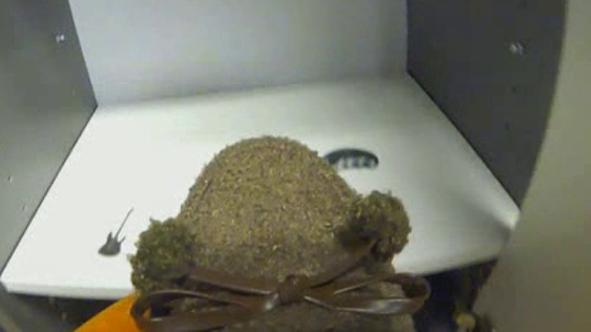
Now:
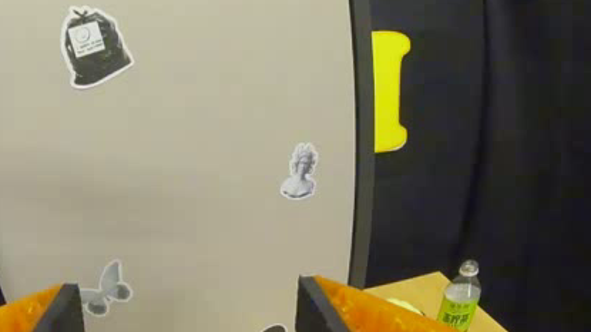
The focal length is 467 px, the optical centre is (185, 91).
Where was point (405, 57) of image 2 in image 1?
out of view
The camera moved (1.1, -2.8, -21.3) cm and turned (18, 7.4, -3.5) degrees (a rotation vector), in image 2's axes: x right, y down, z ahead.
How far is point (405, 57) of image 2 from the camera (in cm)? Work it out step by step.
In image 1: out of view, so can't triangulate
Depth: about 94.1 cm
